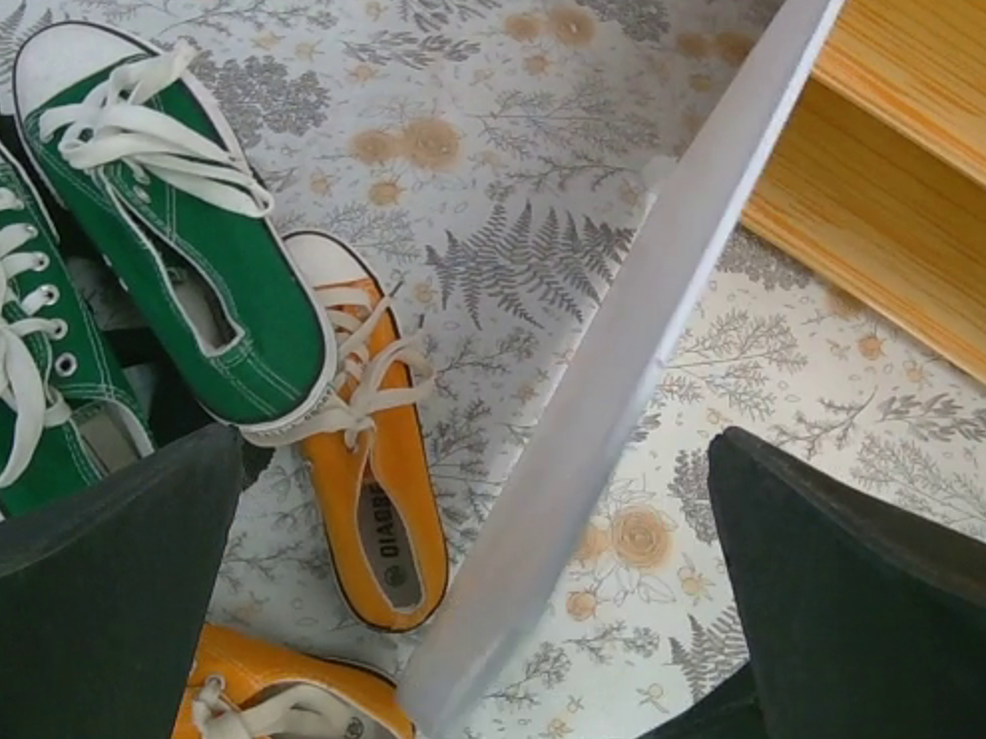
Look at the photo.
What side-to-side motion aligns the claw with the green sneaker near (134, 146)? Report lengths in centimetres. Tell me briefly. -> 14.7 cm to the left or so.
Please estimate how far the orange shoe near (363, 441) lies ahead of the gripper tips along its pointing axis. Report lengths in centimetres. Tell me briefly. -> 14.6 cm.
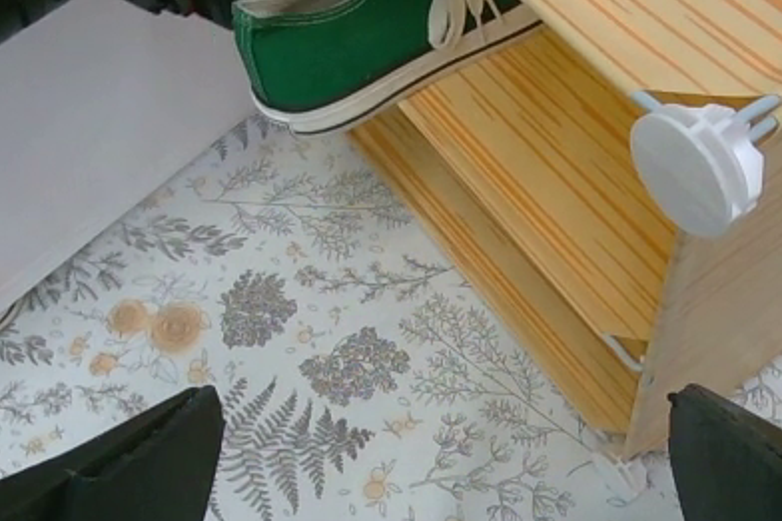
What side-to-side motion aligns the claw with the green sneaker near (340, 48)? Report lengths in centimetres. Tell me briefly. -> 5.5 cm to the left or so.
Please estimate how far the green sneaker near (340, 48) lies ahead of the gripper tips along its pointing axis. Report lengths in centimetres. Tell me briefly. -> 27.7 cm.
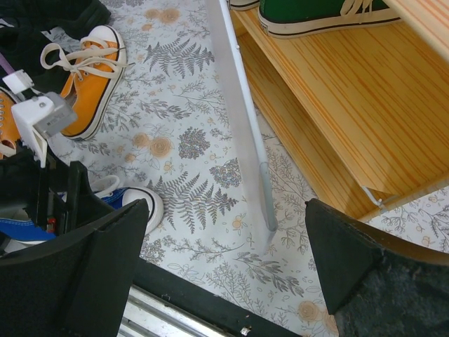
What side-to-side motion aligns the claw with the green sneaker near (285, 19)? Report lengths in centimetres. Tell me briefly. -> 7.2 cm to the right or so.
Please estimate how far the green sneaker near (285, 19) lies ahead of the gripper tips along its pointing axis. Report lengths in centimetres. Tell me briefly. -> 27.6 cm.
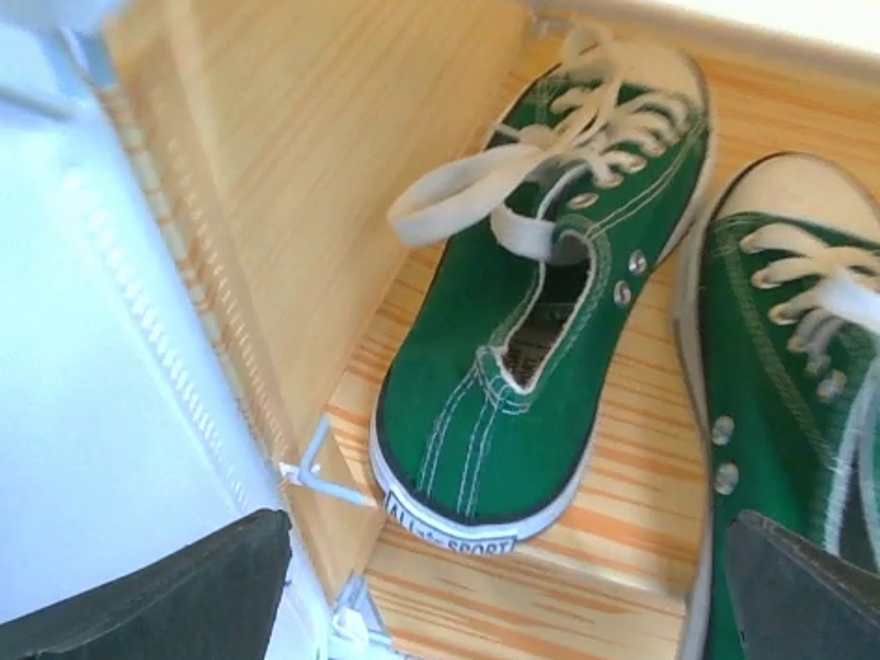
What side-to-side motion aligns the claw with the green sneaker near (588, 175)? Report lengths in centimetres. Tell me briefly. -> 2.6 cm to the right or so.
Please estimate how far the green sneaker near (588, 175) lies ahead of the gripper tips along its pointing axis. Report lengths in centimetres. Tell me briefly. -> 13.2 cm.
